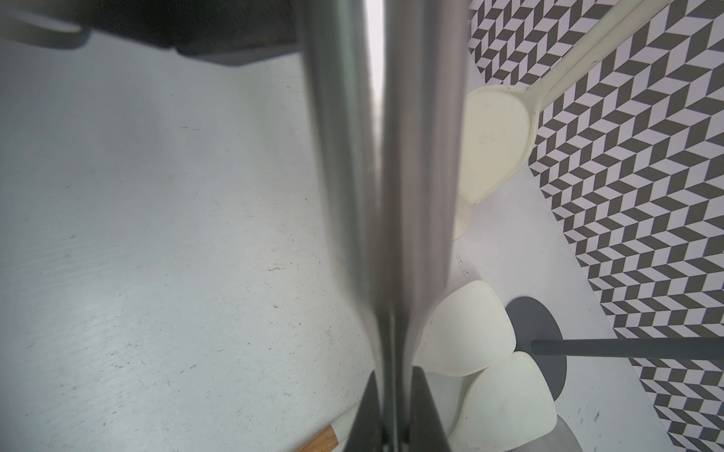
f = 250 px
For the point at (x=598, y=314) versus the point at (x=240, y=163), the deeper object is the point at (x=598, y=314).
Measured from the camera, the point at (x=523, y=40) is 0.47 meters away.
The point at (x=109, y=156) has a depth from the camera of 0.24 meters.
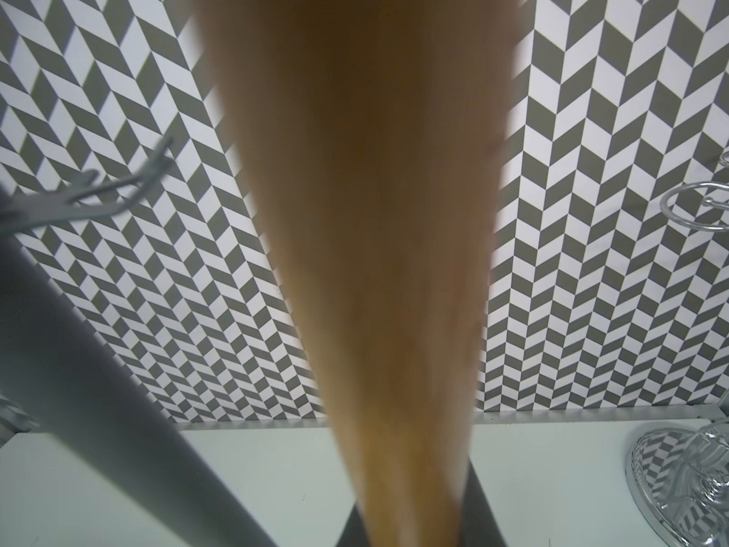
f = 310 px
Measured from the camera, the point at (x=649, y=239) is 0.27 meters away.
The point at (x=724, y=58) has a depth from the camera of 0.20 meters.
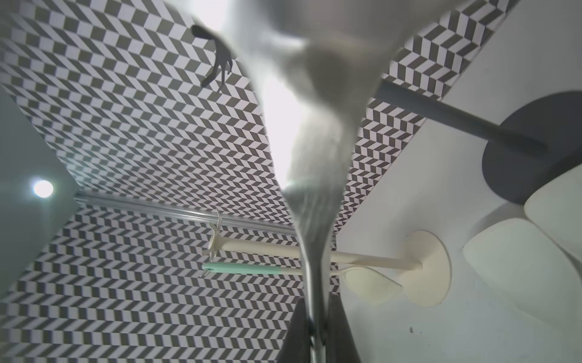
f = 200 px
Measured from the camera, the point at (x=143, y=172) is 0.63 meters away.
The point at (x=451, y=89) has a depth from the camera of 0.41 meters.
